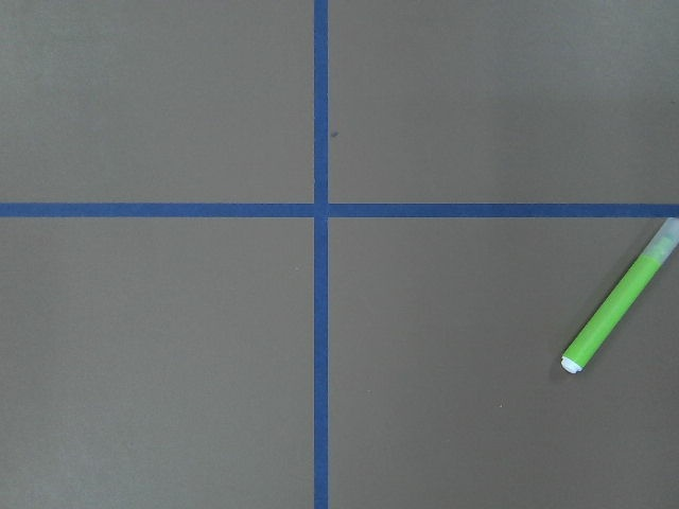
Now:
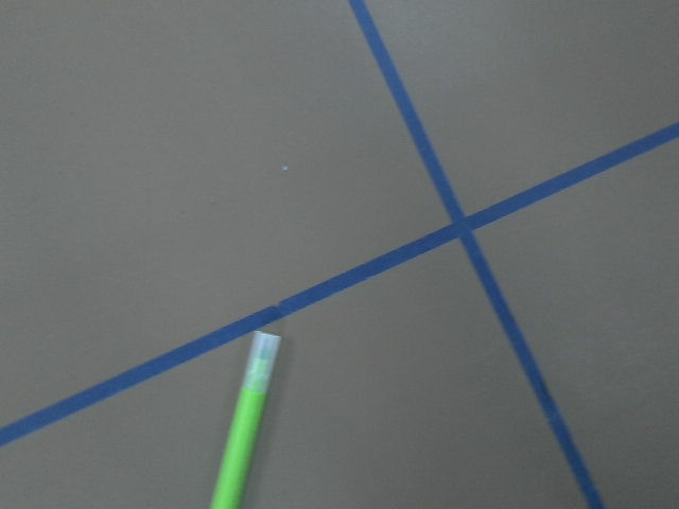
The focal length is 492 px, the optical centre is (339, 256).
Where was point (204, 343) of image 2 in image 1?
[627, 211]
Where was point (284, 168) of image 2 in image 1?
out of view
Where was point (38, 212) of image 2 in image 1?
[543, 52]
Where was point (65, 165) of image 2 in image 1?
[578, 23]
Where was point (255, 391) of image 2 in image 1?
[658, 265]
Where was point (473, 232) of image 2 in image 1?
out of view
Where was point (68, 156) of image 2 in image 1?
[583, 17]
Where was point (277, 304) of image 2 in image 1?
out of view
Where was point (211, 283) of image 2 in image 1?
[651, 167]
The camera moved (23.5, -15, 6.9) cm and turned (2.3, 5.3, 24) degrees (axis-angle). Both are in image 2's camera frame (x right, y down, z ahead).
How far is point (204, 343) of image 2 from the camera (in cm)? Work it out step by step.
In image 1: (627, 211)
Lens distortion: small
Without the rotation = (627, 211) rotated by (-2.3, -5.3, -24) degrees = (532, 134)
Shift in x = 532 − 204 = 328 px
Pixels from centre = 532 − 339 = 193 px
Depth = (focal length × move right − pixels from centre × move ahead) ÷ shift = (492 × 23.5 − 193 × 6.9) ÷ 328 = (11562 − 1331.7) ÷ 328 = 10230.3 ÷ 328 = 31.2 cm
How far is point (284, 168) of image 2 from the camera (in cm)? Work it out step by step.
In image 1: out of view, so can't triangulate
Estimated depth ≈ 32.4 cm
